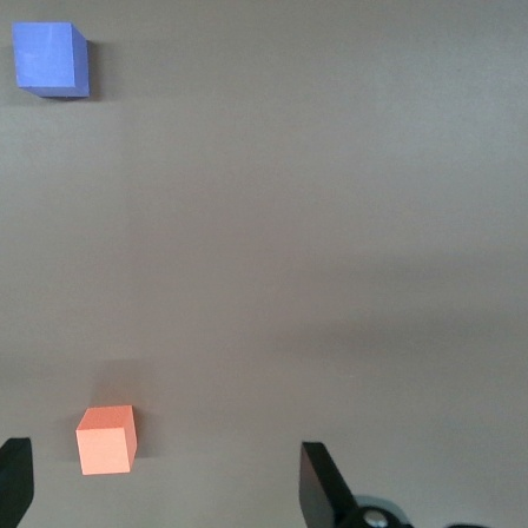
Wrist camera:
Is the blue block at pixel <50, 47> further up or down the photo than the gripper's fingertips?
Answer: Up
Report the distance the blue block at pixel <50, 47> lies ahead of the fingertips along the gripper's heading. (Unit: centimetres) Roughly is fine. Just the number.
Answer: 33
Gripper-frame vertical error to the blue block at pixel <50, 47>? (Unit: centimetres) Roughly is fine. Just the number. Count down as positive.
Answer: -26
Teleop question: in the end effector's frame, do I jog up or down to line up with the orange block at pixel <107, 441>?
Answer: down
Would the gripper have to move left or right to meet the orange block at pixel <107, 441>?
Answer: left
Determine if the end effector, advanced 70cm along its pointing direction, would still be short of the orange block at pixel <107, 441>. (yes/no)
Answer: No
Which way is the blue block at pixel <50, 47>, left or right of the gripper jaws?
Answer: left
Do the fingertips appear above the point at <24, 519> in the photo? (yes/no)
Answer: Yes
